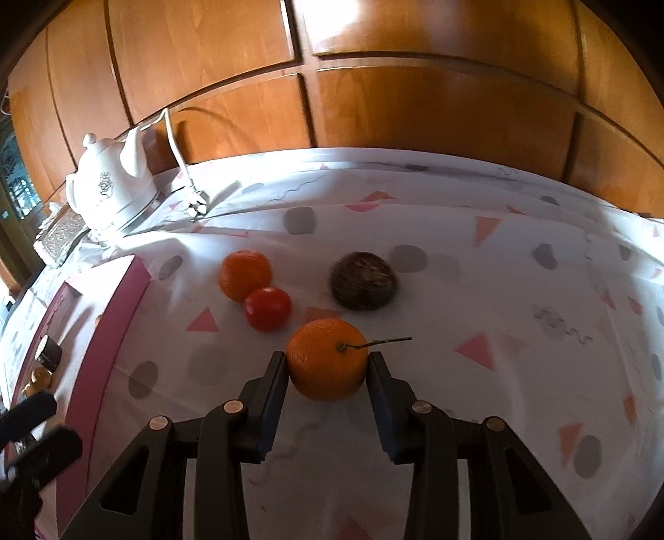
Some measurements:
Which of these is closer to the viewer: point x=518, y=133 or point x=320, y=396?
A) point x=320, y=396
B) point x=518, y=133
A
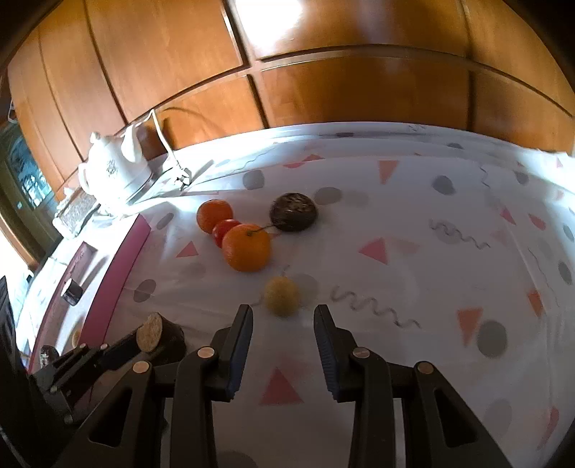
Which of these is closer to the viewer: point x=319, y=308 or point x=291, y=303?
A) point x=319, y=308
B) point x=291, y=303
A
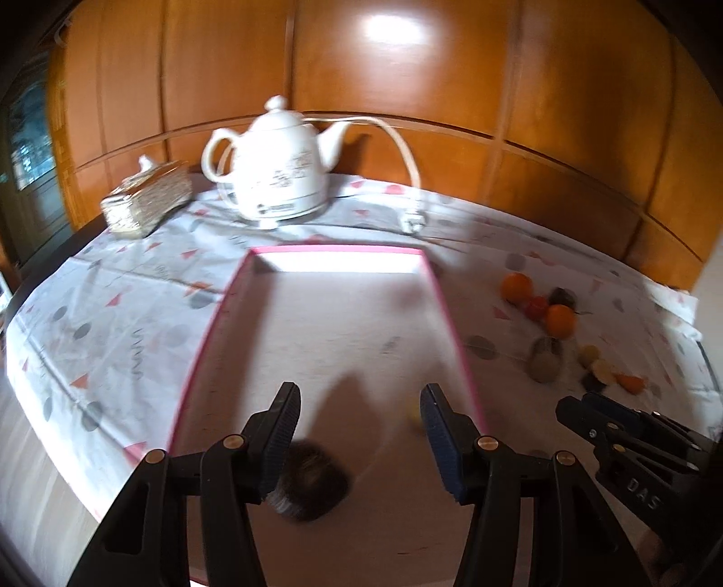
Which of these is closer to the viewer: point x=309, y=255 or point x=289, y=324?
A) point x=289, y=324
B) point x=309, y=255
A
